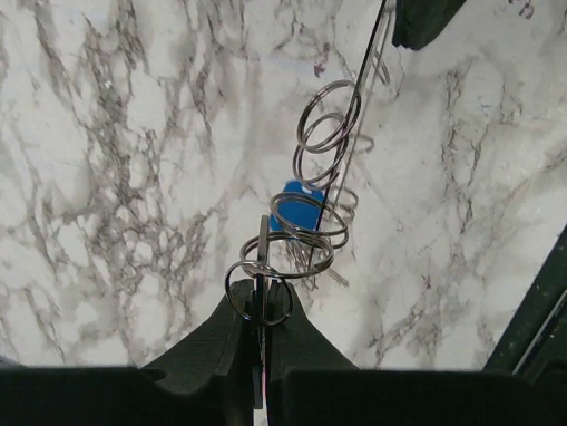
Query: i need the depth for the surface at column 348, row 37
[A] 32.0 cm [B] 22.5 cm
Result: [A] 32.0 cm
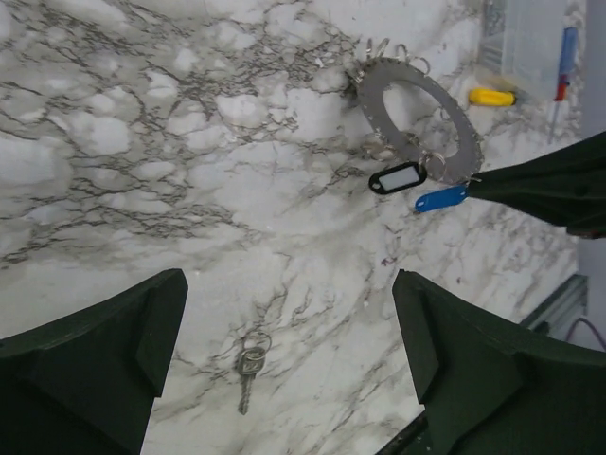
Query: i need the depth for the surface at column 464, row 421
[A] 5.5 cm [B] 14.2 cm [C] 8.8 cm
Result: [C] 8.8 cm
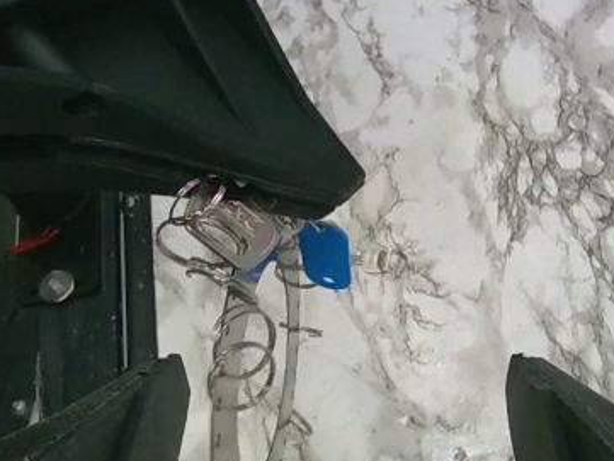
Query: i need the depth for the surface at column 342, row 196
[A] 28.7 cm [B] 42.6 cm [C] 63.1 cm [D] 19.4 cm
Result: [D] 19.4 cm
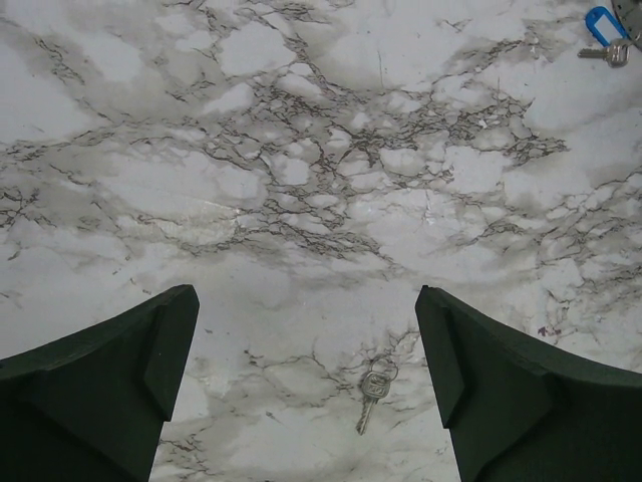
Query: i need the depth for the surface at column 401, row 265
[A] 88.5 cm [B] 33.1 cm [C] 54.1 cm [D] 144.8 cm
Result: [B] 33.1 cm
